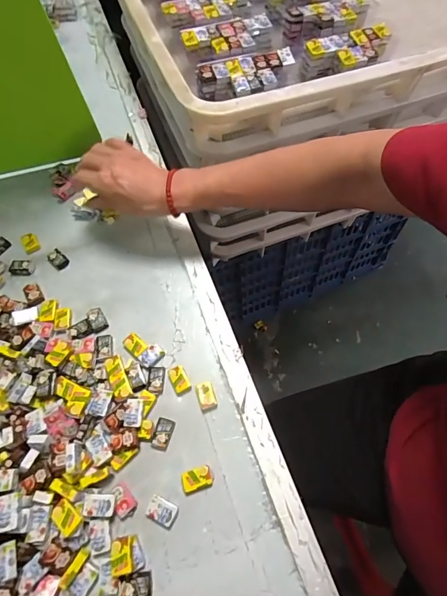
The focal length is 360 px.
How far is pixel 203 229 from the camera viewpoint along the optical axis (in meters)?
0.616

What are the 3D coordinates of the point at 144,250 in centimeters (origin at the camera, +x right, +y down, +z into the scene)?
(-10.2, -6.6, 48.6)

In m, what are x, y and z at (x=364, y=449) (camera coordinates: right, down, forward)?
(0.165, 0.172, 0.423)

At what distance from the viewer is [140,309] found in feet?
1.458

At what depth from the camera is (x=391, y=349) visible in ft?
3.563

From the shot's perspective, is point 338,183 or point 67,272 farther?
point 67,272

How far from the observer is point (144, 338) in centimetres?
42.8

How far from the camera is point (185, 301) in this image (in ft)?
1.447

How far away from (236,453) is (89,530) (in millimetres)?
144

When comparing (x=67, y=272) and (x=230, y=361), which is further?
(x=67, y=272)

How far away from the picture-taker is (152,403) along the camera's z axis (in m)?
0.393

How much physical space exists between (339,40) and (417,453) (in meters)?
0.497

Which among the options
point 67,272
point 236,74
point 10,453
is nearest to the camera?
point 10,453

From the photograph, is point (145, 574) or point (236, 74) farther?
point (236, 74)

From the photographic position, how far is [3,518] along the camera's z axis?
0.331 meters

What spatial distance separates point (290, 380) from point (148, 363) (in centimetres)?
73.5

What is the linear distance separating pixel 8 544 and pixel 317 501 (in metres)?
0.346

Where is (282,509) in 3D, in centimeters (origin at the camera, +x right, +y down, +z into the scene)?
(5.6, 19.3, 34.9)

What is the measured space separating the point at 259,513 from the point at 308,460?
0.420ft

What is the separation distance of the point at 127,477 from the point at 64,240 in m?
0.298

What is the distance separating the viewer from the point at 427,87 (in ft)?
1.606

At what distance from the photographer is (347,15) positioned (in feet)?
1.471

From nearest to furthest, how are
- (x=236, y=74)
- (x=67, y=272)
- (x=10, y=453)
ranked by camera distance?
(x=10, y=453), (x=236, y=74), (x=67, y=272)
